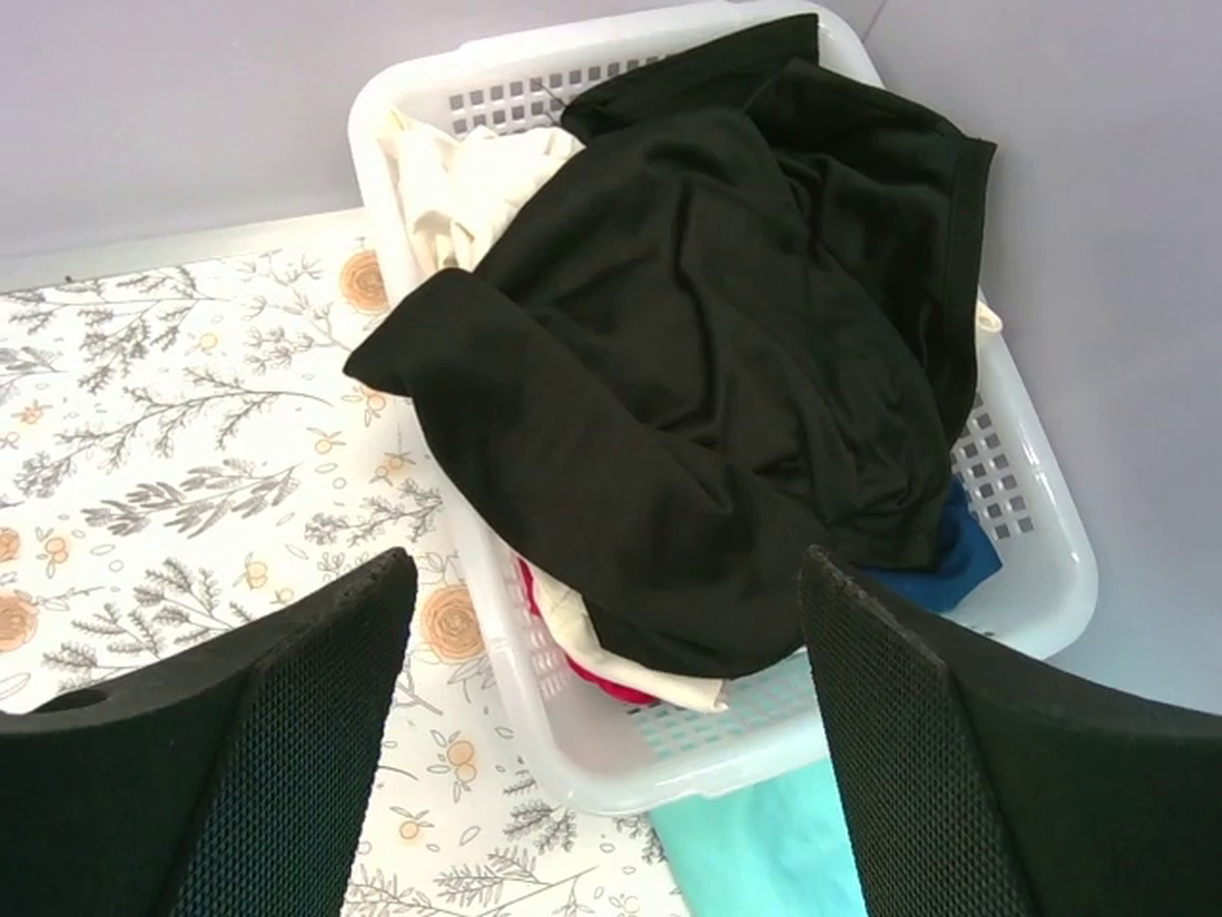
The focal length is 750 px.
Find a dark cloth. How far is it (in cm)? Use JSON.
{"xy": [659, 390], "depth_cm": 31.7}
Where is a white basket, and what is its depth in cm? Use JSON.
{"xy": [604, 755], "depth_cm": 30.4}
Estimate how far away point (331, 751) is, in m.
0.107
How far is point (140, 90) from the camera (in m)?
0.343
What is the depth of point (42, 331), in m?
0.405
